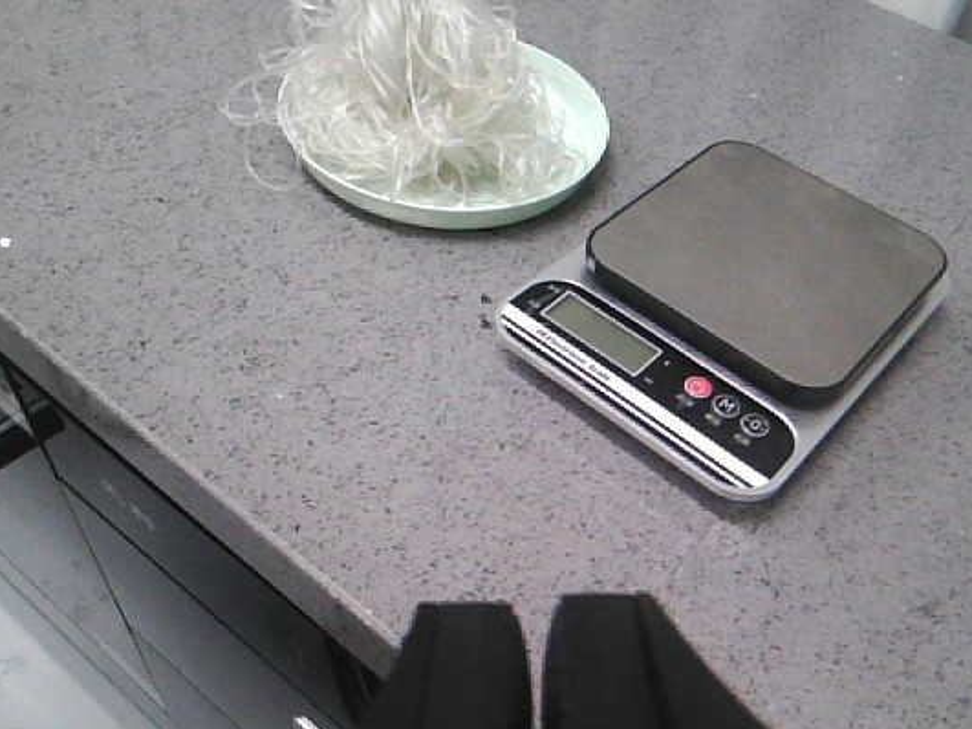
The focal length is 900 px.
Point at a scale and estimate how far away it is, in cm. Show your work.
Pixel: (727, 315)
Edge pixels: (624, 209), (851, 405)
Size in pixels = sqrt((851 - 624)**2 + (405 - 209)**2) = 300 px
True size ~ 14.1 cm
Depth = focal length * true size / size in pixels = 900 * 14.1 / 300 = 42.3 cm
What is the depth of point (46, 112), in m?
0.498
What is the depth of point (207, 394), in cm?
38.5
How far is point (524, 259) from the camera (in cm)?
46.5
